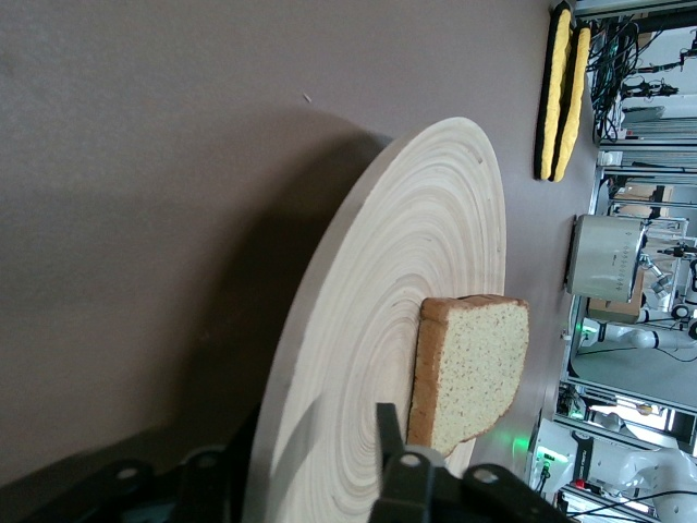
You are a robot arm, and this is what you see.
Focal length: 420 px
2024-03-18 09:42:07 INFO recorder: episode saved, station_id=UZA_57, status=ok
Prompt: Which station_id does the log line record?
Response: The station_id in the log line is UZA_57.

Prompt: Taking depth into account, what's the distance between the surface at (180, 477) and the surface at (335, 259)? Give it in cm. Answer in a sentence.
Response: I'd say 7.4cm.

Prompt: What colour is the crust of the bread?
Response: The crust is brown.

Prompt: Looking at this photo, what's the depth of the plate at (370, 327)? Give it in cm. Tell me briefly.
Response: Approximately 21.5cm.

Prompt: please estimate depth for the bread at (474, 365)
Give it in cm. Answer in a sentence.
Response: The camera is 30.1cm from the bread at (474, 365).

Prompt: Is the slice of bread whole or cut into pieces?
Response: The slice of bread is whole.

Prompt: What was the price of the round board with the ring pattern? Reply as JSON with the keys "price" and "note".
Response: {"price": null, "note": "The photo can't show what the board cost."}

